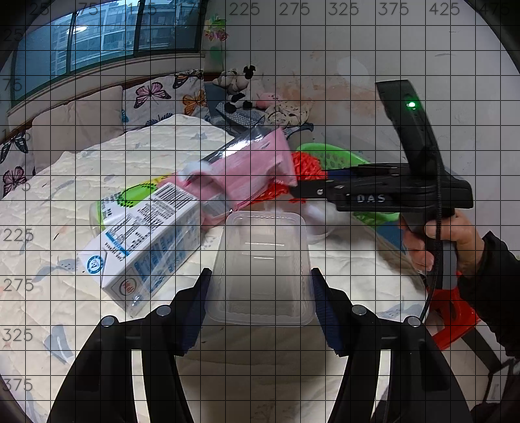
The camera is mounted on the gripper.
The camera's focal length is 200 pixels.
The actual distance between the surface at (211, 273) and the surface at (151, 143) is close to 39.8 cm.
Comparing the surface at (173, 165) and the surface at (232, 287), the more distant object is the surface at (173, 165).
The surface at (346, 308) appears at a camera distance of 7.8 cm.
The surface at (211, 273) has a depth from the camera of 11.9 cm.
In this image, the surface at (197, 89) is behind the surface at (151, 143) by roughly 62.6 cm.
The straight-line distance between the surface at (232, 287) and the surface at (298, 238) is 5.7 cm.
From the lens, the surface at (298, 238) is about 14.1 cm away.
